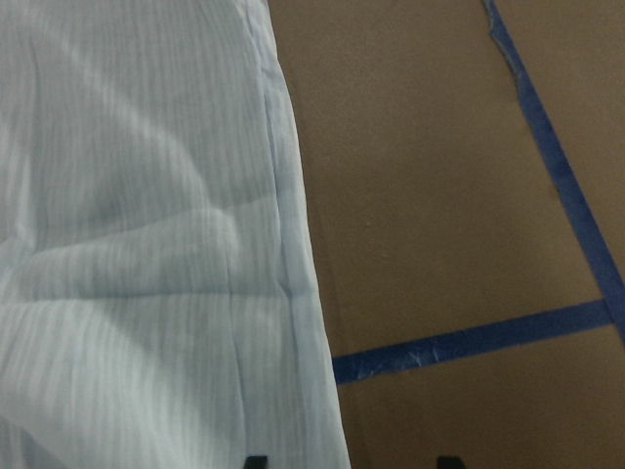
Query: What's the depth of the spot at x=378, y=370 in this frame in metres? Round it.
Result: ~0.17 m.
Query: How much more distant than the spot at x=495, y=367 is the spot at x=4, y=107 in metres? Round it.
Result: ~0.05 m.
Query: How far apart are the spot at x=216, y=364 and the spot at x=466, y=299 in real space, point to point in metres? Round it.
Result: ~0.10 m.
